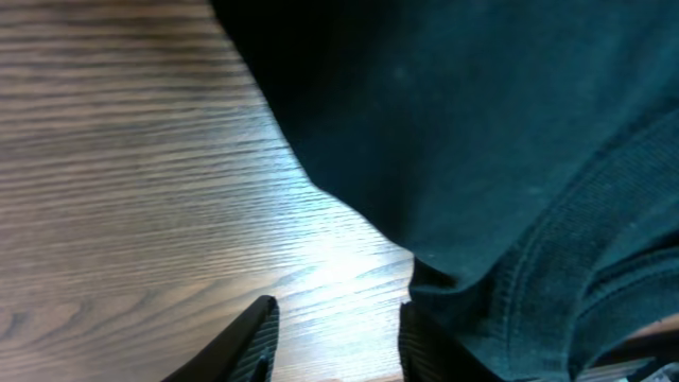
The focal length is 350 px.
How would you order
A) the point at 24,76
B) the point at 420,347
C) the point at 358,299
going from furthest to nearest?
the point at 358,299 > the point at 24,76 > the point at 420,347

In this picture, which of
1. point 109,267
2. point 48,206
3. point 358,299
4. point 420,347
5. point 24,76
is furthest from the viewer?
point 358,299

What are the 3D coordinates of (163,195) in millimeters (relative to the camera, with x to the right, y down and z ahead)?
(-67, 1, 131)

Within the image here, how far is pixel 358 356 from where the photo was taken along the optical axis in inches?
10.26

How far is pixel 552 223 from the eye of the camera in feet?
0.512

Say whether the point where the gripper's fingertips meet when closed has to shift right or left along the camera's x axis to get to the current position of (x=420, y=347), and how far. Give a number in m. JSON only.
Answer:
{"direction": "right", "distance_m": 0.018}

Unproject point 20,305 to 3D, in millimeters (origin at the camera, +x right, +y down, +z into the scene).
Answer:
(-150, 53, 160)

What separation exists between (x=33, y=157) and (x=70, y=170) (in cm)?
1.0

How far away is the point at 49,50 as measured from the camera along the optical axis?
0.301 ft

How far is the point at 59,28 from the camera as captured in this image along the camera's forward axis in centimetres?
8.9

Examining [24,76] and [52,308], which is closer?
[24,76]

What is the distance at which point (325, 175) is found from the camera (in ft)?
0.440

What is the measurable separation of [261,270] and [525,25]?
146 millimetres

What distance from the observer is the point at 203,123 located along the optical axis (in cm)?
11.3

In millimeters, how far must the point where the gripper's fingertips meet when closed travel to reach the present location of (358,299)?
114

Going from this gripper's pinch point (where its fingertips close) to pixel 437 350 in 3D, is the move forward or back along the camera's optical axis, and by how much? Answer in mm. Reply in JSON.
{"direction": "back", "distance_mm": 31}

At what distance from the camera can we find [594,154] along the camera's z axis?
141mm

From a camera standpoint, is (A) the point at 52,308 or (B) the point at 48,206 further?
(A) the point at 52,308

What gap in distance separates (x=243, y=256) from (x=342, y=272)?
0.172 ft

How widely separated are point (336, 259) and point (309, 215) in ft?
0.117

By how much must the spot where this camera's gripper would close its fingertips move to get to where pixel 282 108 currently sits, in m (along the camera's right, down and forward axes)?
(-0.018, -0.061, 0.018)

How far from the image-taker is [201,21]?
9.3cm

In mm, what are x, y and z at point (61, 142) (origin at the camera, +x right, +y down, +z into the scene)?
(-90, -16, 110)

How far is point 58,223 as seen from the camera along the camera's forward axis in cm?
13.1

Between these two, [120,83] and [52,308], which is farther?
[52,308]

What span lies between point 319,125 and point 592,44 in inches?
3.59

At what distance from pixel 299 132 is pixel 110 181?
0.231ft
